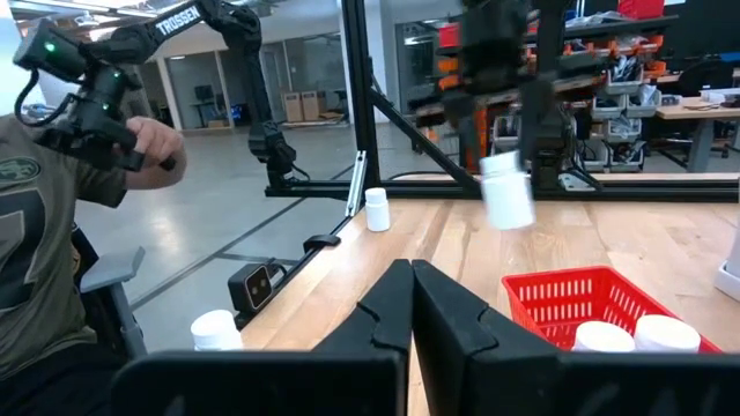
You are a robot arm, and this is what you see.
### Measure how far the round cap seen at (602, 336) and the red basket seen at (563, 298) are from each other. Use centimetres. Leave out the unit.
11.7

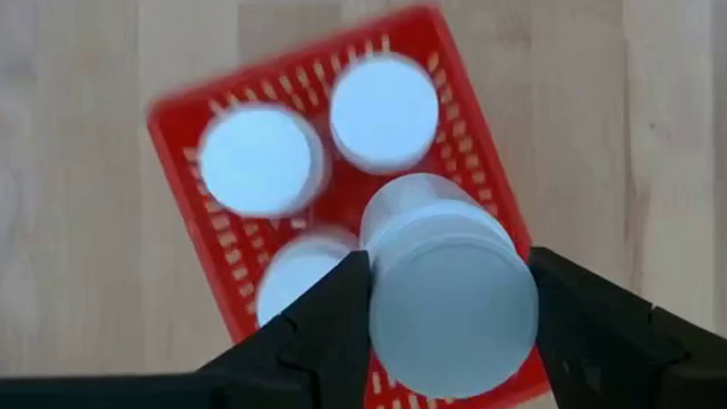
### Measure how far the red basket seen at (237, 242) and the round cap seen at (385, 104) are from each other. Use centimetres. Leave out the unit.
7.9

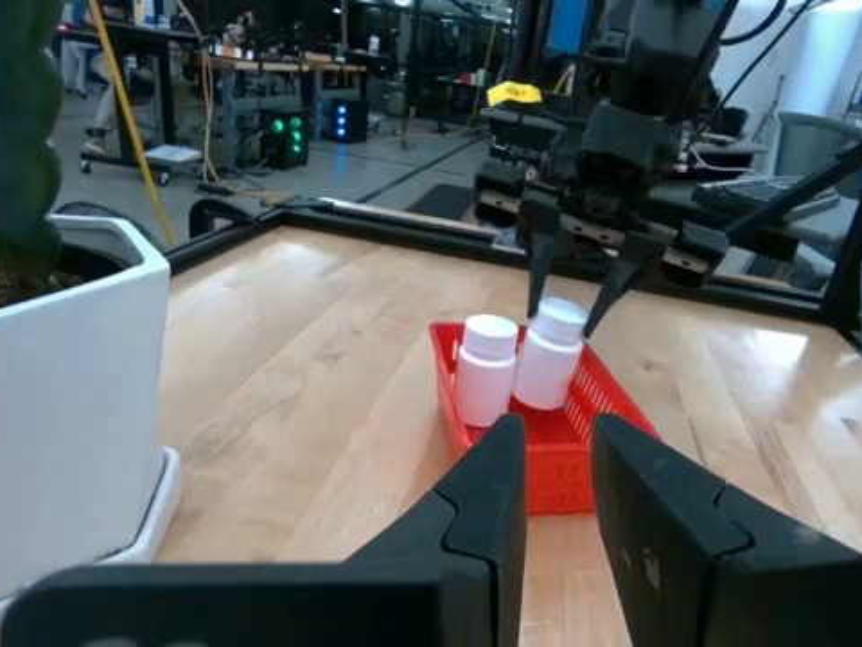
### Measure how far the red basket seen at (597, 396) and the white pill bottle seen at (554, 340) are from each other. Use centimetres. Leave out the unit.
4.6

